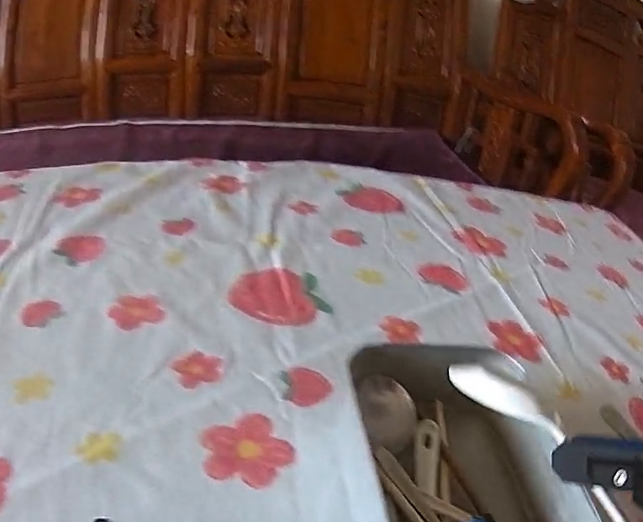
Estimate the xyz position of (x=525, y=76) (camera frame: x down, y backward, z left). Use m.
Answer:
(-0.556, -1.347, -0.576)

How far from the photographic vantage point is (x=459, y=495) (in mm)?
276

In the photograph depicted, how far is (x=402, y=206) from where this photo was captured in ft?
2.049

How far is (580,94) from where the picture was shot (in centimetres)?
137.9

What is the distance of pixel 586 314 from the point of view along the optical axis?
0.494 meters

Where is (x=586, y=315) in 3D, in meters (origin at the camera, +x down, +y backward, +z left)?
(0.044, -0.493, -0.278)

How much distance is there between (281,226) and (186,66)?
0.836 m

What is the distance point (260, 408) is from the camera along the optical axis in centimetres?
31.5

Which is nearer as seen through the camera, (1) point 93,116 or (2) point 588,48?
(1) point 93,116

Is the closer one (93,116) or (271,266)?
(271,266)

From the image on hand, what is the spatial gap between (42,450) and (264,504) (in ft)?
0.452

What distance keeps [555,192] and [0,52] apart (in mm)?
1291

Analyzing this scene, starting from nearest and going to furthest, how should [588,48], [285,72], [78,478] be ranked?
[78,478] → [285,72] → [588,48]

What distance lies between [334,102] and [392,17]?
0.282 meters

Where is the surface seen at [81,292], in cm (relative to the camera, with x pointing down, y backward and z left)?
(1.9, -39.1, 19.5)

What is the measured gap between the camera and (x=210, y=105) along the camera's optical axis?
1225mm

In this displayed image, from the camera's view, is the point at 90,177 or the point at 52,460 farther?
the point at 90,177

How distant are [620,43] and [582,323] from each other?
4.417 ft

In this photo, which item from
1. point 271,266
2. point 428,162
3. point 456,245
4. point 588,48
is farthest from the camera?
point 588,48

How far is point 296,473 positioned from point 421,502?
2.91 inches

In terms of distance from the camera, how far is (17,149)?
96.5 centimetres

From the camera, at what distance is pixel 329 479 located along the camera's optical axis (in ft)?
0.908

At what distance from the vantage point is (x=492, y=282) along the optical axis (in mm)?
508
